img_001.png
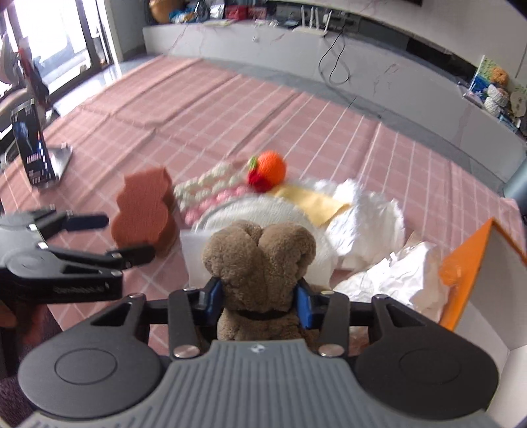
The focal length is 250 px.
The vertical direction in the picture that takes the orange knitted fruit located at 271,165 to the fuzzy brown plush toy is down.
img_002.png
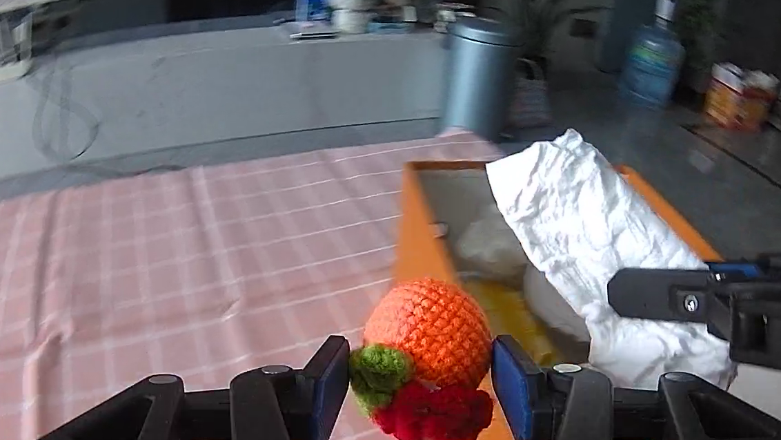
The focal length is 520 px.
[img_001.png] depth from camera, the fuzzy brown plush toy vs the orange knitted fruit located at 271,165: closer
